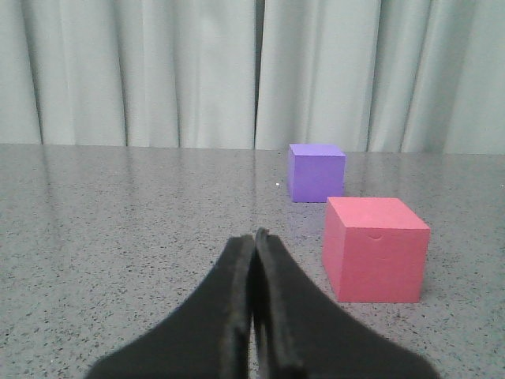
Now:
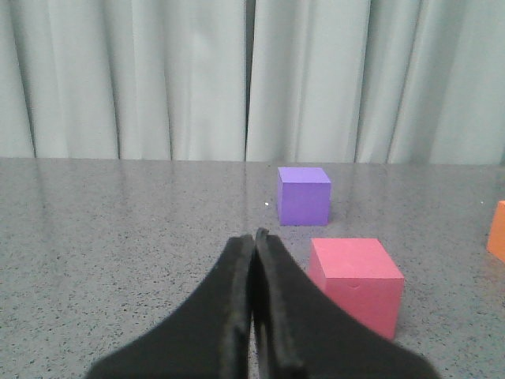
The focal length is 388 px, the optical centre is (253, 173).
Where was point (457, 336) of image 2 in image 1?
[488, 299]
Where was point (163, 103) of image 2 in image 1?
[172, 89]
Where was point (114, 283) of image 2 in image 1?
[119, 247]
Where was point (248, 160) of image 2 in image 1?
[258, 148]
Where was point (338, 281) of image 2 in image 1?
[359, 231]
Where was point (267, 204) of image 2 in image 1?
[277, 184]
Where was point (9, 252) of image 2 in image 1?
[10, 220]
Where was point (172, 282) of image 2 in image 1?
[180, 247]
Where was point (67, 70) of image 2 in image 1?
[76, 54]
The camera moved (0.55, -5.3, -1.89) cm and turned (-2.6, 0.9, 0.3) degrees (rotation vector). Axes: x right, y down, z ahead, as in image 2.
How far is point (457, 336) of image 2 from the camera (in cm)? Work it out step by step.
In image 1: (488, 299)
Lens distortion: small
Without the rotation = (488, 299) rotated by (2.6, -0.9, -0.3) degrees = (477, 278)
Shift in y = 278 - 336 = -58 px
Pixels from centre = 278 - 173 = 105 px
Depth = (focal length · move down - pixels from centre · move ahead) / shift = (388 · (-5.3) - 105 · (-1.89)) / (-58) = (-2056.4 - (-198.45)) / (-58) = -1857.95 / (-58) = 32.0 cm
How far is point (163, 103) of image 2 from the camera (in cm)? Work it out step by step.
In image 1: (172, 89)
Lens distortion: small
Without the rotation = (172, 89) rotated by (2.6, -0.9, -0.3) degrees = (164, 70)
Shift in y = 70 - 103 = -33 px
Pixels from centre = 70 - 173 = -103 px
Depth = (focal length · move down - pixels from centre · move ahead) / shift = (388 · (-5.3) - (-103) · (-1.89)) / (-33) = (-2056.4 - 194.67) / (-33) = -2251.07 / (-33) = 68.2 cm
